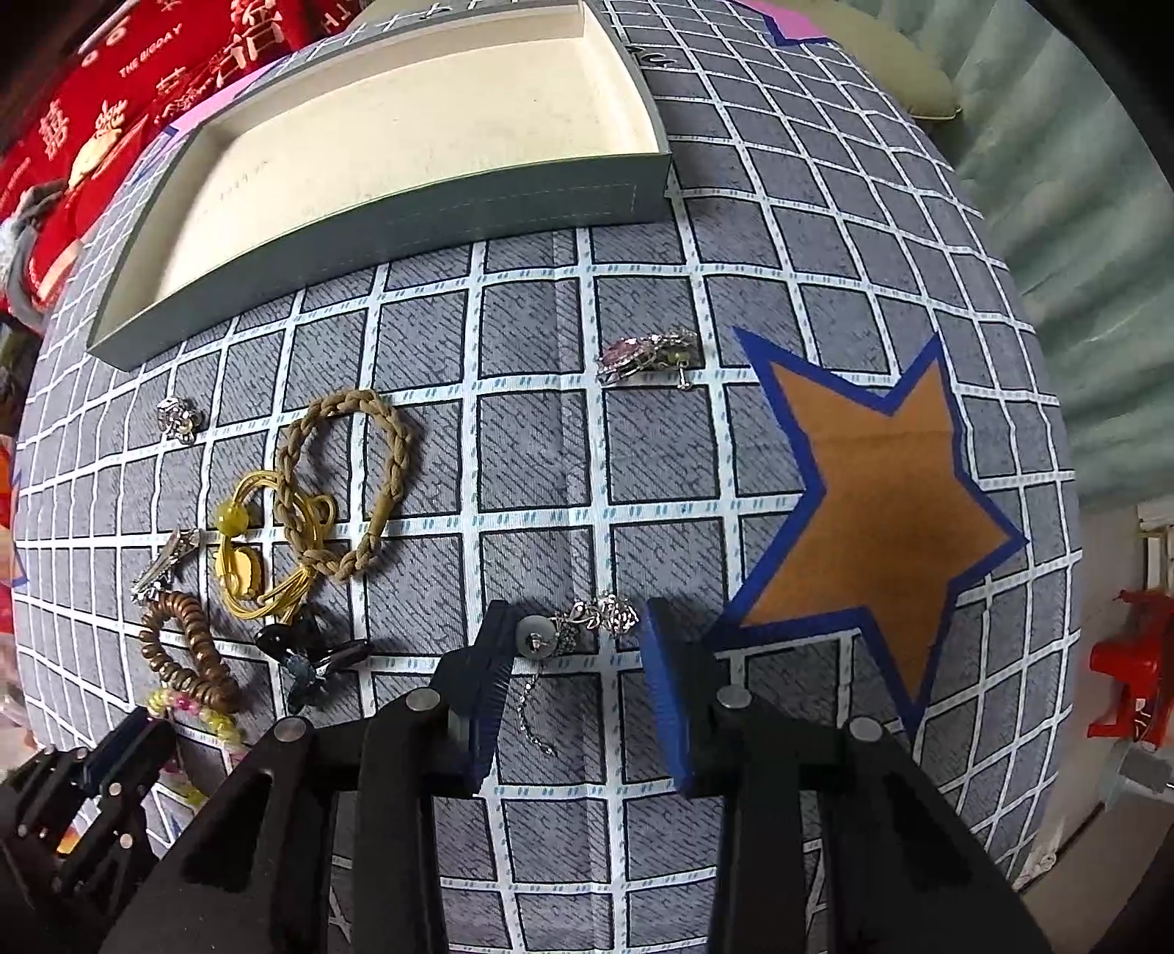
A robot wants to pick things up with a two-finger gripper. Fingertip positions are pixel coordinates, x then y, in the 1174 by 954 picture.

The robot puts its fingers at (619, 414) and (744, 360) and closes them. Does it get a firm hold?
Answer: No

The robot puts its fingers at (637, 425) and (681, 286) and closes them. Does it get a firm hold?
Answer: Yes

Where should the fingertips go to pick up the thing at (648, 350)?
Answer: [[654, 392], [662, 310]]

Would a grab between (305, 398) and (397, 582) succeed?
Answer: Yes

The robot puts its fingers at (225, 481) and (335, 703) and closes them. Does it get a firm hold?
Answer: Yes

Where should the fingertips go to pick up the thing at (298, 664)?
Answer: [[237, 468], [352, 689]]

